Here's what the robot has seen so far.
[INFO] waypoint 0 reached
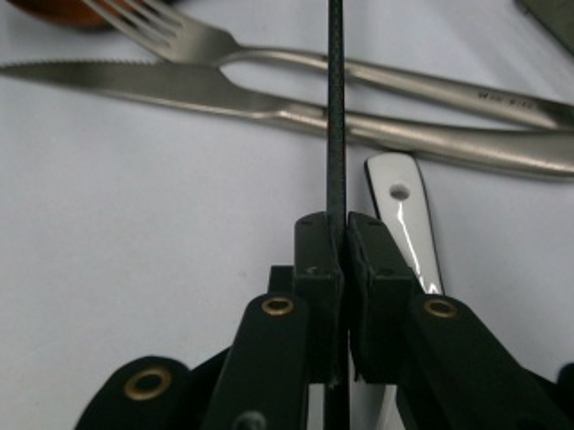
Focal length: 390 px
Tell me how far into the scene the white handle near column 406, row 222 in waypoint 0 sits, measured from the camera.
11.1 cm
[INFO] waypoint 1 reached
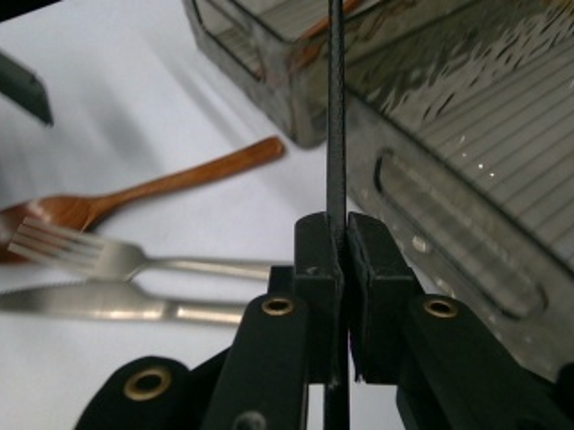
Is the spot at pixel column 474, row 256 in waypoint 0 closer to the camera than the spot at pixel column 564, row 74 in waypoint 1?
yes
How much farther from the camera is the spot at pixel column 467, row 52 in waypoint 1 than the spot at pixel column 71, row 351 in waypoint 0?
10.0 cm
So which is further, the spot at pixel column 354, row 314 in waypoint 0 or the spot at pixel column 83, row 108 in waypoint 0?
the spot at pixel column 83, row 108 in waypoint 0
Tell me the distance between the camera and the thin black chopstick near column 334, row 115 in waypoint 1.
11.8 cm
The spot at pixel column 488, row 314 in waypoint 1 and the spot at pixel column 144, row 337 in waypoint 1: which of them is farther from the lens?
the spot at pixel column 144, row 337 in waypoint 1
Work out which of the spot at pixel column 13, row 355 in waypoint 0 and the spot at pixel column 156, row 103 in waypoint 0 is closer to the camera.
the spot at pixel column 13, row 355 in waypoint 0
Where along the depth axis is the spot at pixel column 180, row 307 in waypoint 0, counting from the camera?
11.8 cm
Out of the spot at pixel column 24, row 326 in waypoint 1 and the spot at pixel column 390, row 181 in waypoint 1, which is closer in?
the spot at pixel column 390, row 181 in waypoint 1
